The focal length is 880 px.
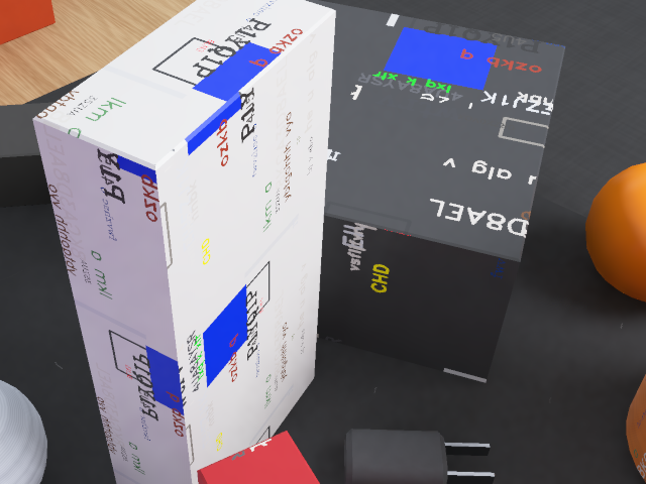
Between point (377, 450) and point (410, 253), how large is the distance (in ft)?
0.25

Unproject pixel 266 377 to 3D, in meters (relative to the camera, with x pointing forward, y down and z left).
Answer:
(0.319, 0.049, 0.020)

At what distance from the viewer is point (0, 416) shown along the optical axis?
293mm

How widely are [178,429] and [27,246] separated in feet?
0.62

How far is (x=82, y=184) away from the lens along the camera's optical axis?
0.22 metres

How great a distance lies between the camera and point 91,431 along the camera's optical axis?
0.35 meters

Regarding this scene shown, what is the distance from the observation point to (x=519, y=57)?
423 mm

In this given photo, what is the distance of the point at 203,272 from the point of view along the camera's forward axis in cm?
23.9

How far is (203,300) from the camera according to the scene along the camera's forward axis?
24.6 centimetres

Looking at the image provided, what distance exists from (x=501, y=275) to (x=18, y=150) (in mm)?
241

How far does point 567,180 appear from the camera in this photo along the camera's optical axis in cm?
47.8

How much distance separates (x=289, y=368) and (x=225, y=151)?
13.5cm

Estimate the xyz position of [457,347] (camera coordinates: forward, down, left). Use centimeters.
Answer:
(36.5, 4.4, -5.6)

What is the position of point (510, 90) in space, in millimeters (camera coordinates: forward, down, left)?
(403, -69, -86)

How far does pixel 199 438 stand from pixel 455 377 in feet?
0.45

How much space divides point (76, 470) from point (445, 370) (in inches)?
6.19

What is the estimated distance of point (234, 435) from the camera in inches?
12.24

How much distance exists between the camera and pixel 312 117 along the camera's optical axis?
0.27m
